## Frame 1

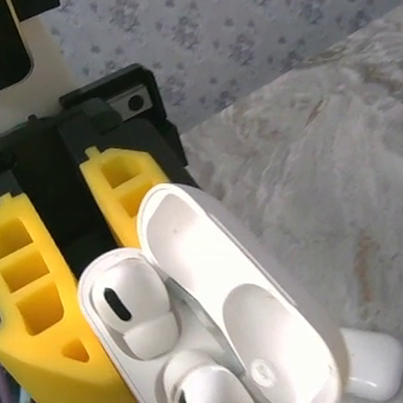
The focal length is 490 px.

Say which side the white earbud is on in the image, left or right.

left

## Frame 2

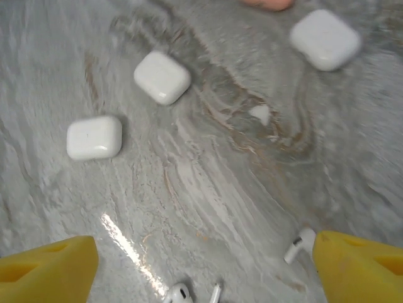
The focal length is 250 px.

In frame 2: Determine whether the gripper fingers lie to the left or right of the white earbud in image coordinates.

left

